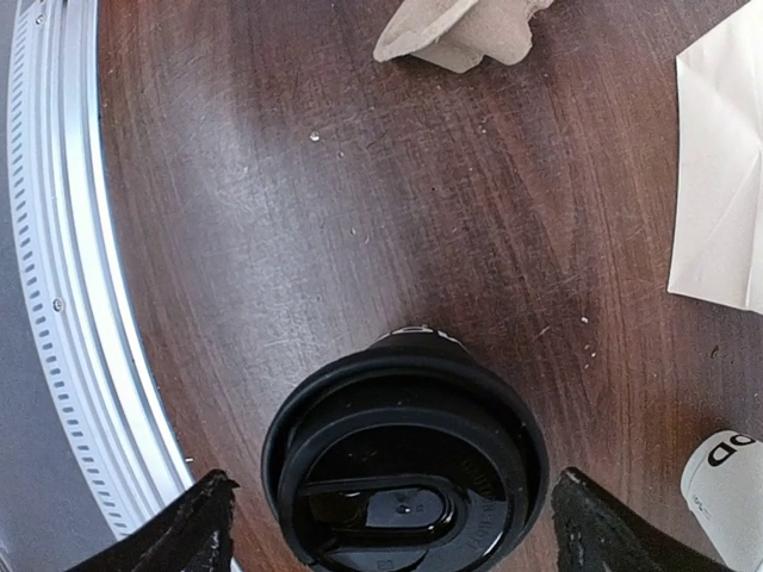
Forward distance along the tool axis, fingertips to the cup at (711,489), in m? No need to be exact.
Roughly 0.04 meters ahead of the tips.
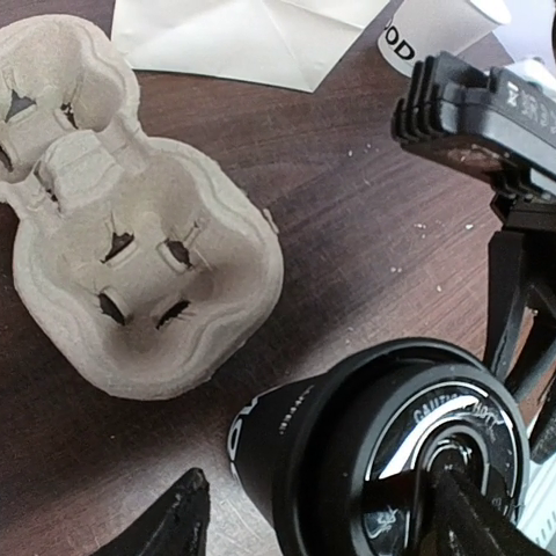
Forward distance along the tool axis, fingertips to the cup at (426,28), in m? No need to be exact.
Roughly 0.29 meters ahead of the tips.
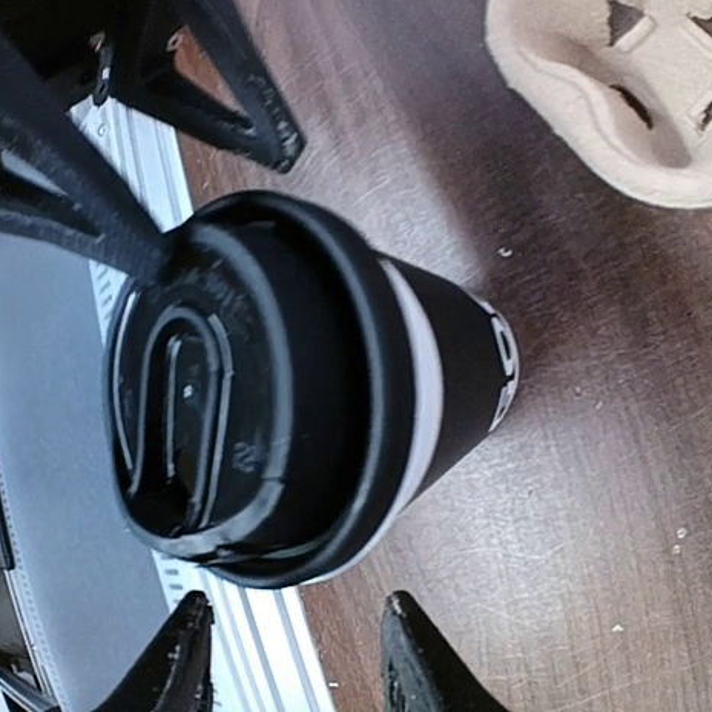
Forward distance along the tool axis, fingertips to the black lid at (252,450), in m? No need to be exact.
Roughly 0.01 meters ahead of the tips.
